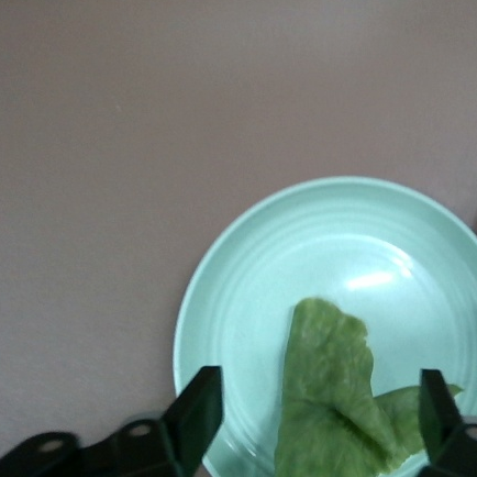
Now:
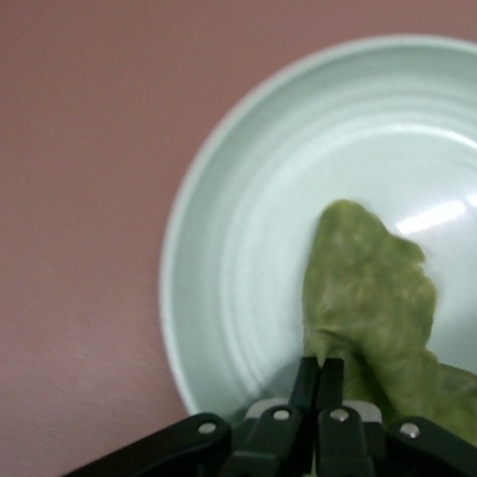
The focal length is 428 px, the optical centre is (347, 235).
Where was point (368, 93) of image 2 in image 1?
[328, 209]
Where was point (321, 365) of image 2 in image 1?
on the gripper
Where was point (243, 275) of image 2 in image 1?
[230, 333]
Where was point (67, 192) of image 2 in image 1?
[100, 263]
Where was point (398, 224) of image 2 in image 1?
[342, 302]
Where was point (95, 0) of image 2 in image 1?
[133, 120]
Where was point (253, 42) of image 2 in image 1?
[248, 161]
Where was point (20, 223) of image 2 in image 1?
[62, 285]
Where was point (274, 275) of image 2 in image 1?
[252, 334]
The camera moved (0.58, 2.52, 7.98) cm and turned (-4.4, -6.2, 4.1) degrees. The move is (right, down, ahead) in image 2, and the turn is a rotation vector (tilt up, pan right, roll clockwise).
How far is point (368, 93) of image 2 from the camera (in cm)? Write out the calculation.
Match in image 1: (328, 209)
Lens distortion: small
Corrected for the turn = (328, 209) rotated by (4.4, 6.2, -4.1) degrees = (371, 176)
Shift in y = 176 − 93 = 83 px
Pixels from centre = 176 − 235 = -59 px
Depth = (focal length × move down − pixels from centre × move ahead) ÷ shift = (428 × 2.52 − (-59) × 7.98) ÷ 83 = (1078.56 − (-470.82)) ÷ 83 = 1549.38 ÷ 83 = 18.7 cm
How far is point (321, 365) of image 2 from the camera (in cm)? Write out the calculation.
Match in image 1: it moves with the camera, so can't triangulate
Depth ≈ 15.6 cm
